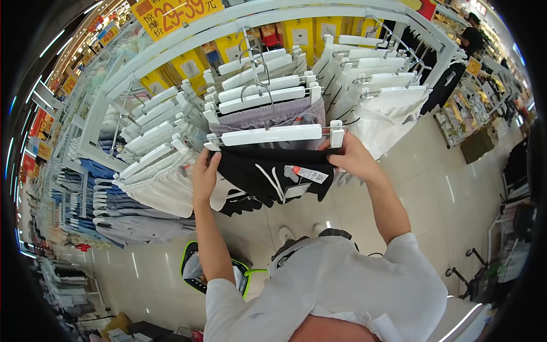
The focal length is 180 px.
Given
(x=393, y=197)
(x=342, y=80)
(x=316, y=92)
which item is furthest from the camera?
(x=342, y=80)

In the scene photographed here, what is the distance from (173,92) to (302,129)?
41.8 cm

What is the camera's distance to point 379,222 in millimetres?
347

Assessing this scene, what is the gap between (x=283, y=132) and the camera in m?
0.318

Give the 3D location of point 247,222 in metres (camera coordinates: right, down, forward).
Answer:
(-0.247, 0.516, 1.474)

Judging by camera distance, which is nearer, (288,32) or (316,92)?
(316,92)

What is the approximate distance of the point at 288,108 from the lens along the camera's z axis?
16.34 inches

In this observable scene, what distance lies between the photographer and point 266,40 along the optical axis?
152.5 cm

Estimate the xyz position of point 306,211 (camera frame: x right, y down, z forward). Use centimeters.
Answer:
(27.1, 41.2, 146.6)

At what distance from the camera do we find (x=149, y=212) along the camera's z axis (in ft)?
2.099

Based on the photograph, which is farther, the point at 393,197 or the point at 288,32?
the point at 288,32

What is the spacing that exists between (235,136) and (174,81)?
1.697 feet

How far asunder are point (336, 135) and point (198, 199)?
321 mm

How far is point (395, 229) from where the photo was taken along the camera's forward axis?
0.329 metres

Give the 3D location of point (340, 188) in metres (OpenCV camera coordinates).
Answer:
(0.520, 0.198, 1.321)

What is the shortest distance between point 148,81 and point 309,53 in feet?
2.001

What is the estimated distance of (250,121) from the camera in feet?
1.424

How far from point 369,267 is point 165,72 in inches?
34.29

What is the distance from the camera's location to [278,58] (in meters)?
0.400

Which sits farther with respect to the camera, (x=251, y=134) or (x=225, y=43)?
(x=225, y=43)

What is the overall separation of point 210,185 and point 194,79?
1.466 ft

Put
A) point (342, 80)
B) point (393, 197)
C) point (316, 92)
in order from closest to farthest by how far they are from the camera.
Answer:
point (393, 197) < point (316, 92) < point (342, 80)

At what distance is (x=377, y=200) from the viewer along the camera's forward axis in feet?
1.083
